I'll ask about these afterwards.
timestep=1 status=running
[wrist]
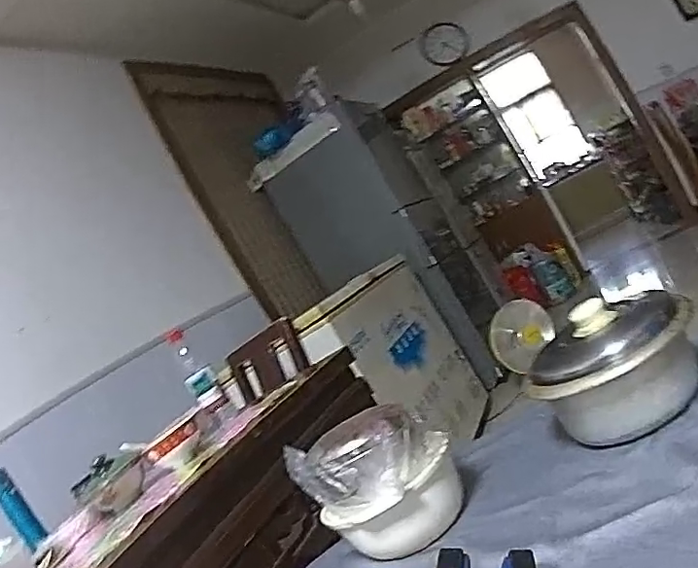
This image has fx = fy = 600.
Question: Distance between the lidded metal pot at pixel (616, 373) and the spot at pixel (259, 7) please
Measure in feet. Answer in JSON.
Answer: {"estimate_ft": 12.1}

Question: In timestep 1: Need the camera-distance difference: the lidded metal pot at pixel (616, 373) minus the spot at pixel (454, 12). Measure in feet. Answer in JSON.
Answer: {"estimate_ft": -13.1}

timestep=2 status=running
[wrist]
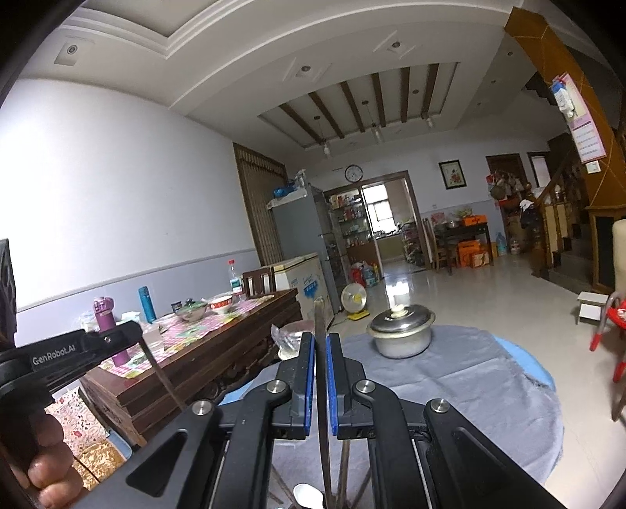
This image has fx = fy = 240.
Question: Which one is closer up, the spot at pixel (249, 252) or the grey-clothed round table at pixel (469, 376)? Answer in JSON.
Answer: {"estimate": "grey-clothed round table at pixel (469, 376)"}

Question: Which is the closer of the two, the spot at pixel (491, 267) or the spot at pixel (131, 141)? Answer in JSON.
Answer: {"estimate": "spot at pixel (131, 141)"}

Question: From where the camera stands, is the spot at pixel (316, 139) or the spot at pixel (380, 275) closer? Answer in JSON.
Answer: {"estimate": "spot at pixel (316, 139)"}

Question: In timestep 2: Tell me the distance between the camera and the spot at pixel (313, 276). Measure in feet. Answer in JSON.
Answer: {"estimate_ft": 8.7}

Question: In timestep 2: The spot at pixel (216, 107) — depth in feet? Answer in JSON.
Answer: {"estimate_ft": 6.4}

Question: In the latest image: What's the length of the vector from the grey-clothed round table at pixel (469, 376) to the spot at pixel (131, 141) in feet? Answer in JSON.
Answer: {"estimate_ft": 7.8}

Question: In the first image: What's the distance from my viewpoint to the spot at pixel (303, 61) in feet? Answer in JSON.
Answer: {"estimate_ft": 15.3}

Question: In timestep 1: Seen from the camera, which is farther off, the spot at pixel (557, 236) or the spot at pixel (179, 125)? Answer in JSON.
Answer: {"estimate": "spot at pixel (557, 236)"}

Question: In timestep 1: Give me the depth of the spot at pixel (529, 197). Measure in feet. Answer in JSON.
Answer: {"estimate_ft": 15.5}

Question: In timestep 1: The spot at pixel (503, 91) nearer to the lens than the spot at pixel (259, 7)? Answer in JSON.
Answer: {"estimate": false}

